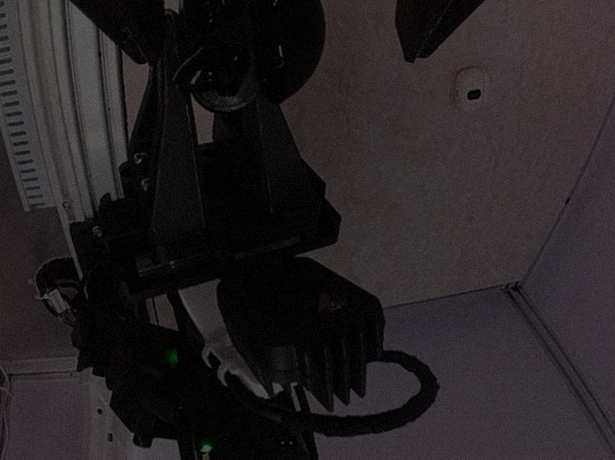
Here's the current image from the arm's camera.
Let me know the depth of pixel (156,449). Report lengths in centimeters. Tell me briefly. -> Its depth is about 23.0cm.
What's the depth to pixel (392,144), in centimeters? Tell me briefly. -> The depth is 47.3cm.
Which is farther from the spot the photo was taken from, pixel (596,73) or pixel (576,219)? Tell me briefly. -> Farther: pixel (576,219)
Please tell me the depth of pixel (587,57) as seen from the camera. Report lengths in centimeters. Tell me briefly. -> 46.5cm from the camera.
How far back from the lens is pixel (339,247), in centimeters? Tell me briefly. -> 55.7cm, roughly.
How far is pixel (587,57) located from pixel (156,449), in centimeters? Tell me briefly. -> Best guess: 68.0cm.
